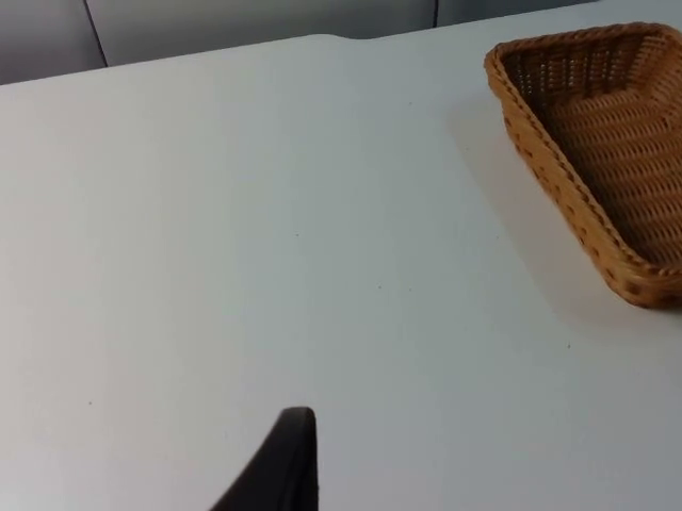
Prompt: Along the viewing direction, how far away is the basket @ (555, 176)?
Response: approximately 514 mm

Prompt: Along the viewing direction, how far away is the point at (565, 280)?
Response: approximately 500 mm

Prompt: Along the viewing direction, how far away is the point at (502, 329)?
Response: approximately 472 mm

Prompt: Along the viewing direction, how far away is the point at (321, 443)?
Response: approximately 417 mm

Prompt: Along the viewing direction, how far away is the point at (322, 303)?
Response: approximately 494 mm

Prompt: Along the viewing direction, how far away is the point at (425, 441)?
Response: approximately 417 mm

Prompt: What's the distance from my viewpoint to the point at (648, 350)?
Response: approximately 456 mm

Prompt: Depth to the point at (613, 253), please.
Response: approximately 448 mm

